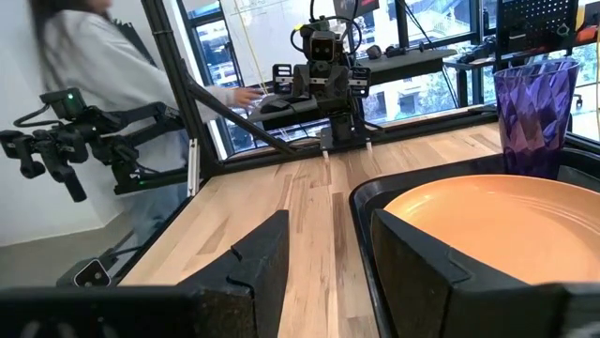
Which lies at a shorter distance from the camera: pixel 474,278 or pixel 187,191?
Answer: pixel 474,278
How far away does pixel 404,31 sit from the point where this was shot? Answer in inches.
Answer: 55.4
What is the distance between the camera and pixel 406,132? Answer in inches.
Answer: 29.4
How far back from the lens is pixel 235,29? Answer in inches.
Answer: 123.7
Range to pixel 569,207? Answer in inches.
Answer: 13.4
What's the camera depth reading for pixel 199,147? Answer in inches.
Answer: 30.2
